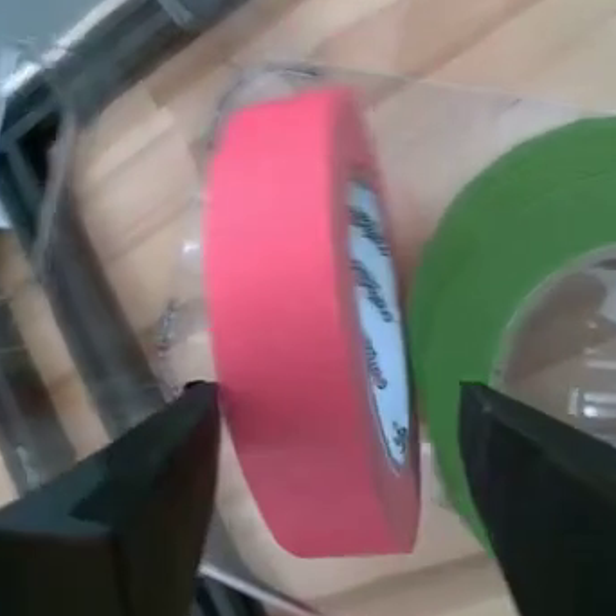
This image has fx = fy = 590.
Operator: What move in the gripper's own frame would carry the fingertips to the pink tape at pixel (x=296, y=307)?
Robot: 0.9 centimeters left, 2.2 centimeters up and 0.2 centimeters back
Operator: tool tip to the green tape at pixel (x=611, y=181), distance please
Robot: 10.0 centimeters
